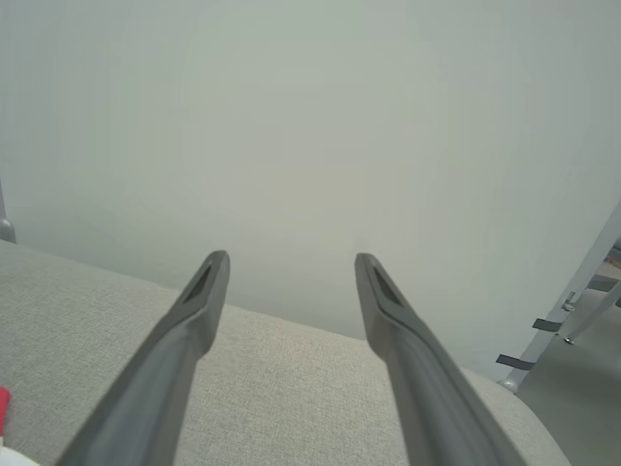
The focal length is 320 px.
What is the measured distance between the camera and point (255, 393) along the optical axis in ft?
1.024

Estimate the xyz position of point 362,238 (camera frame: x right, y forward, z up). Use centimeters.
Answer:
(9.0, 57.3, -1.0)

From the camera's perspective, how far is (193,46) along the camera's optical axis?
50.2 cm

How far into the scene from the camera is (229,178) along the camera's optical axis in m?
0.570

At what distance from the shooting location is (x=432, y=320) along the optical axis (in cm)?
60.9

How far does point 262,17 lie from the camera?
18.66 inches

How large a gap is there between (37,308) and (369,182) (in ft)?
1.600

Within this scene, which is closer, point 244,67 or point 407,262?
point 244,67

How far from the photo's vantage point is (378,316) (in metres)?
0.085

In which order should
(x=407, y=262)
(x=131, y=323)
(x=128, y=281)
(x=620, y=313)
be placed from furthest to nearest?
(x=620, y=313)
(x=407, y=262)
(x=128, y=281)
(x=131, y=323)

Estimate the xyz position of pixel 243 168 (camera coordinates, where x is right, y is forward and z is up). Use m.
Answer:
(-0.121, 0.560, 0.115)

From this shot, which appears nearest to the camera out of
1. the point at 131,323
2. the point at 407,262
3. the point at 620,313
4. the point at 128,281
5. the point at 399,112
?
the point at 131,323

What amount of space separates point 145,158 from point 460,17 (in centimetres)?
56.1

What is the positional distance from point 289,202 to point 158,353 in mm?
509

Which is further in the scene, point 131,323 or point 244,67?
point 244,67

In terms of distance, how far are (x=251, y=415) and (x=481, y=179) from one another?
46.1cm

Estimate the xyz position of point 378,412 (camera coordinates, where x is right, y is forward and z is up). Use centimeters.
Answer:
(7.0, 33.7, -18.7)

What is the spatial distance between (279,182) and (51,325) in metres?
0.382

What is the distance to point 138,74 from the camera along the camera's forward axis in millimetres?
530

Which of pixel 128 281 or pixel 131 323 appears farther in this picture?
pixel 128 281

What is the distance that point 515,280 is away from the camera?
56.1 cm

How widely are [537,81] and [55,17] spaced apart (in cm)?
79.9

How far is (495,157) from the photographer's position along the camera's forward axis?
49.8 centimetres
